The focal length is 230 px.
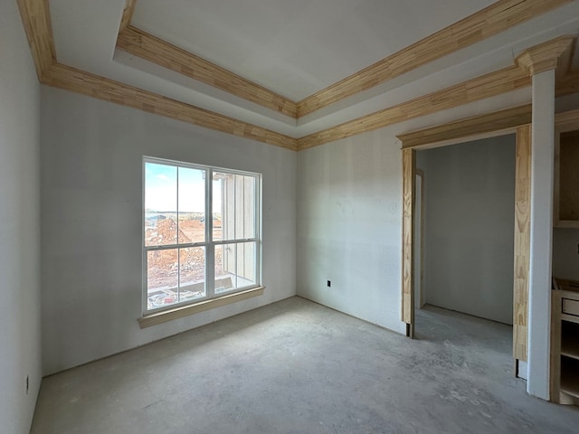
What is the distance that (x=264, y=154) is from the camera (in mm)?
3807

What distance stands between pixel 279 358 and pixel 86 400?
1.61m

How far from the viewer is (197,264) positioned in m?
3.16

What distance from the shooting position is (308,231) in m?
4.17

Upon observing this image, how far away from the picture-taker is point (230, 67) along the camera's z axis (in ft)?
8.63

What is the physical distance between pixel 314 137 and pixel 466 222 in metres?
2.74

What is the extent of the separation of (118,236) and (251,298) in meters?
2.02

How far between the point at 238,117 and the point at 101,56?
1521 millimetres

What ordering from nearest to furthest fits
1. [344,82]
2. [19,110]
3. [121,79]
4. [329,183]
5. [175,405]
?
[19,110], [175,405], [121,79], [344,82], [329,183]

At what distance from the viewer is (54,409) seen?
1.76m

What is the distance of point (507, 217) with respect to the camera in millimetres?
3246

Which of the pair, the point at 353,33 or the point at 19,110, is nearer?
the point at 19,110

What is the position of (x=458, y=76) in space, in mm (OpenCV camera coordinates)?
(1650, -1375, 2281)

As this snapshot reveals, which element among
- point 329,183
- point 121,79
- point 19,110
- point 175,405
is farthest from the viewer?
point 329,183

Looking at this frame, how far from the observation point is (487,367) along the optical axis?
228cm

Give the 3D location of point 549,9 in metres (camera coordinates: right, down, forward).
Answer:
(1.83, -1.46, 1.64)

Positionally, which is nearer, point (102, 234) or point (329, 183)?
point (102, 234)

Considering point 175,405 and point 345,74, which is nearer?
point 175,405

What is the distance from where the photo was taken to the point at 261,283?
382cm

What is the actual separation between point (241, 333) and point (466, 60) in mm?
3680

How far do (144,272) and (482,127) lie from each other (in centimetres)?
396

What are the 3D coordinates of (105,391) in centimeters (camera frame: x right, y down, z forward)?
(-153, 145, 194)

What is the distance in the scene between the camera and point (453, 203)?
146 inches
